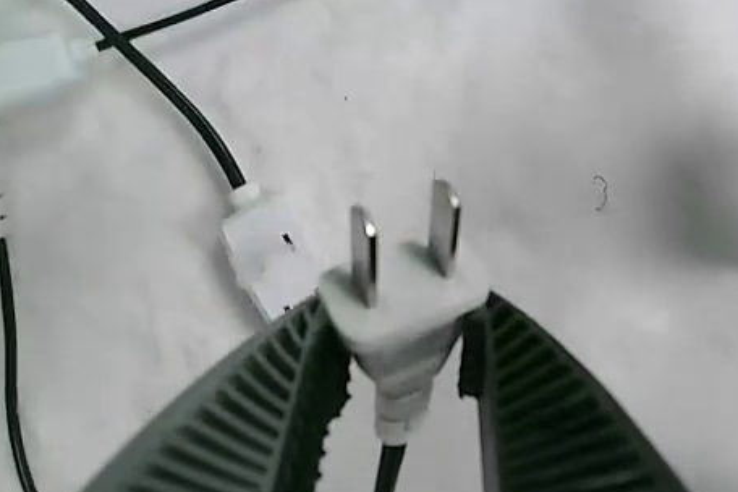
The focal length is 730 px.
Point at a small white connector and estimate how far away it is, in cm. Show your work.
Pixel: (271, 259)
Endpoints: (231, 265), (300, 233)
Apparent span = sqrt((300 - 231)^2 + (265 - 233)^2) = 76 px
Real span ≈ 2.7 cm
Distance = focal length * real span / apparent span = 730 * 2.7 / 76 = 25.9 cm
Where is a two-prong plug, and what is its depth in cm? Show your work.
Pixel: (397, 308)
Endpoints: (343, 338), (488, 287)
Apparent span = sqrt((488 - 343)^2 + (338 - 287)^2) = 154 px
Real span ≈ 2.6 cm
Distance = focal length * real span / apparent span = 730 * 2.6 / 154 = 12.3 cm
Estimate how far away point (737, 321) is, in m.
0.30
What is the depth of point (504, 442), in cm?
9.6
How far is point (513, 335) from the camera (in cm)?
11.7
